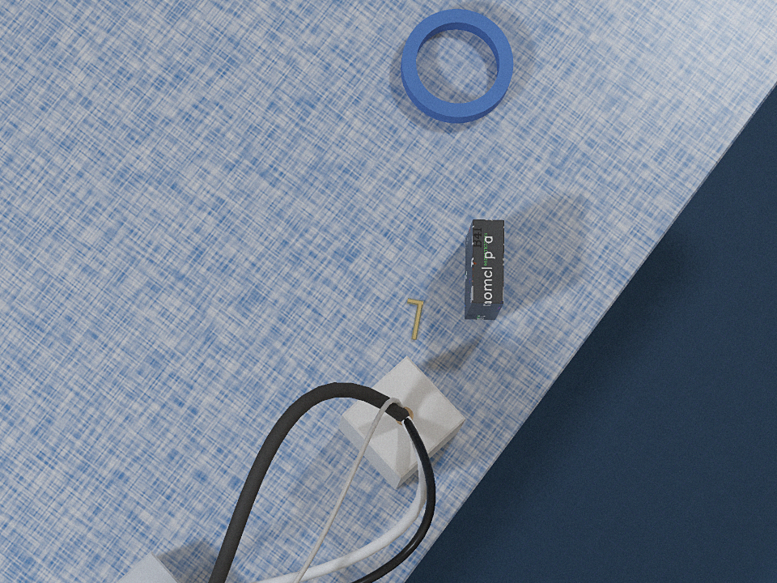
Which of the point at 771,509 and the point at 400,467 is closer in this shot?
the point at 400,467

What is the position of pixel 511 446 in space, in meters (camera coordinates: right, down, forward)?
(0.139, 0.175, 3.018)

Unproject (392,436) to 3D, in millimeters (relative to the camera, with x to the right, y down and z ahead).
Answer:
(4, 124, 2288)

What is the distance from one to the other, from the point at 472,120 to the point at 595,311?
207mm

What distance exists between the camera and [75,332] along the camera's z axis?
2385mm

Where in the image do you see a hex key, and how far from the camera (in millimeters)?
(417, 316), 2398 millimeters

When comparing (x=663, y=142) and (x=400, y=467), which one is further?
(x=663, y=142)

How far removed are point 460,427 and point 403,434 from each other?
6.8 cm

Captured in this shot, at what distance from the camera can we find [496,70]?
96.35 inches

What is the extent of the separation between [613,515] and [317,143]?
76.9 cm

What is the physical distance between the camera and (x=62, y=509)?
2.356 meters

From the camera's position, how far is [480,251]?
2.329 metres

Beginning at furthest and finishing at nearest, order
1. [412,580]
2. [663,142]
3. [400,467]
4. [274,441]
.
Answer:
[412,580]
[663,142]
[400,467]
[274,441]

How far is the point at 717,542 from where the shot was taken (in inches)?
118.52

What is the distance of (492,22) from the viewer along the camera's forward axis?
243.0 cm

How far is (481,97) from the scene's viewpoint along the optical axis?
241.7 centimetres

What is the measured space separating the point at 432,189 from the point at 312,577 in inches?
16.74

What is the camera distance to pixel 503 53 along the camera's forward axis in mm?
2425
